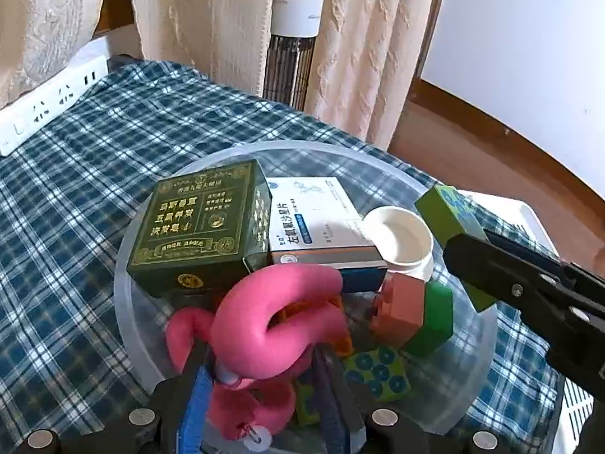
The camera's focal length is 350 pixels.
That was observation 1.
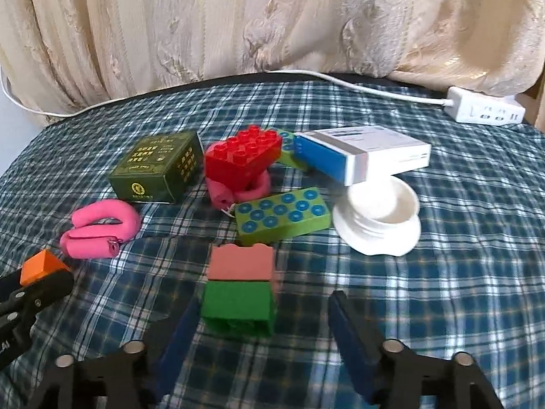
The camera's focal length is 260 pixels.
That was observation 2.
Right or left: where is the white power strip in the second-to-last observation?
Left
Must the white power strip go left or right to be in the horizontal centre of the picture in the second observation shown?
Left
